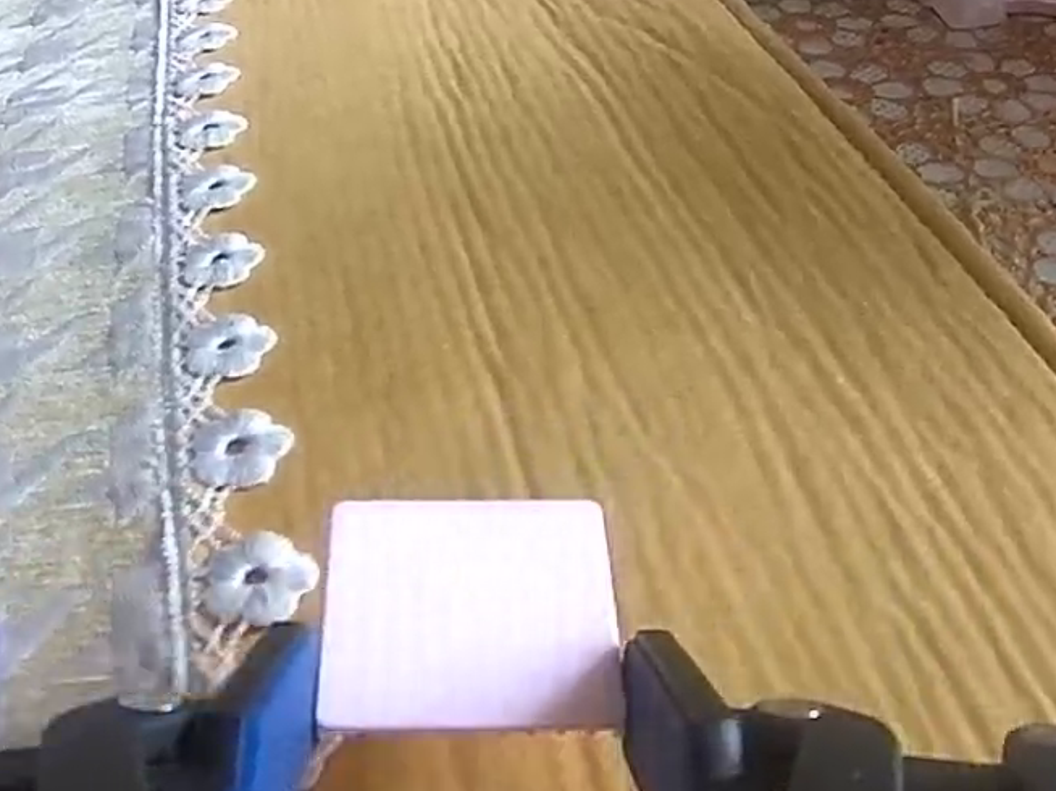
For the pale pink rectangular block, is its width over 2 centimeters? Return a boolean.
Answer: true
The pale pink rectangular block — depth? Answer in centimetres. Round it.
Answer: 15 centimeters
